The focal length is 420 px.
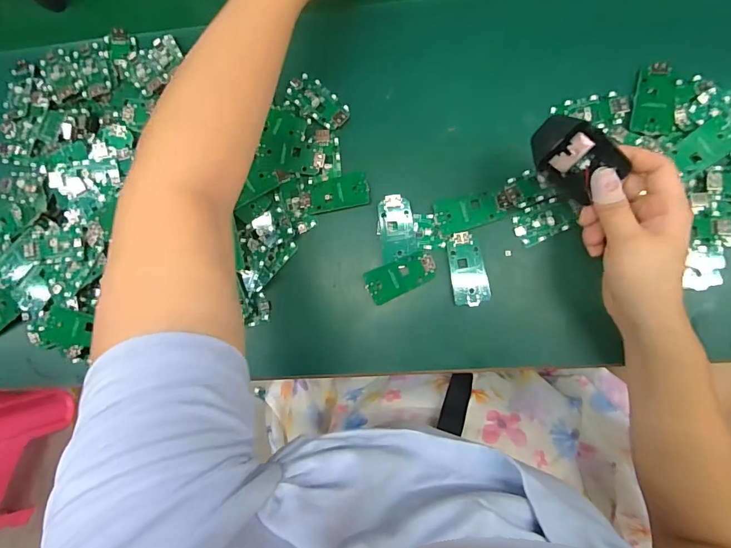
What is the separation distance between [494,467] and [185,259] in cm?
24.0

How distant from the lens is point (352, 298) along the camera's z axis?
396mm

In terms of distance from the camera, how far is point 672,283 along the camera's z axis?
0.938 feet

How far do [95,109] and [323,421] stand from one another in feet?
1.25

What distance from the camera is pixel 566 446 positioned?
0.40 metres

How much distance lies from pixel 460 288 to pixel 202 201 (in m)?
0.22

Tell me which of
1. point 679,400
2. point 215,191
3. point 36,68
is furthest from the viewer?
point 36,68

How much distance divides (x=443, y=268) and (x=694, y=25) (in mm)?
494

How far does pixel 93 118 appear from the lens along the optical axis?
40.3cm

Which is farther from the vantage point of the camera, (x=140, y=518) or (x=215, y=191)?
(x=215, y=191)

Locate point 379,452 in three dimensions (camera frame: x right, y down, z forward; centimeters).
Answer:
(0.8, 10.0, 23.8)

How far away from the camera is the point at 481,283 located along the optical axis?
37.2 cm

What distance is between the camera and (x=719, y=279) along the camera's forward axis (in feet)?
1.13

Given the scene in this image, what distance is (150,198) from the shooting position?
0.25 m

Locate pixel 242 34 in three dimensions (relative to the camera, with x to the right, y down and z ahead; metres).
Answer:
(-0.082, -0.160, 0.284)

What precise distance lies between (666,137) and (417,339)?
277 mm

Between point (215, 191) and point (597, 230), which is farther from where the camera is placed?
point (597, 230)

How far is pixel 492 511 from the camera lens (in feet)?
0.75

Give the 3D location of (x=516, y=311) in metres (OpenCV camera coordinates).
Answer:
(0.133, 0.033, 0.375)

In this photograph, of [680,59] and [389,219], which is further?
[680,59]

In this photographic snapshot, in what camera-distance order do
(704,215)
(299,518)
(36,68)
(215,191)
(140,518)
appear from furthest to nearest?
1. (36,68)
2. (704,215)
3. (215,191)
4. (299,518)
5. (140,518)

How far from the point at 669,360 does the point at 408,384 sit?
0.22m

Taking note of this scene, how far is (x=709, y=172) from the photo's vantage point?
35.5 centimetres
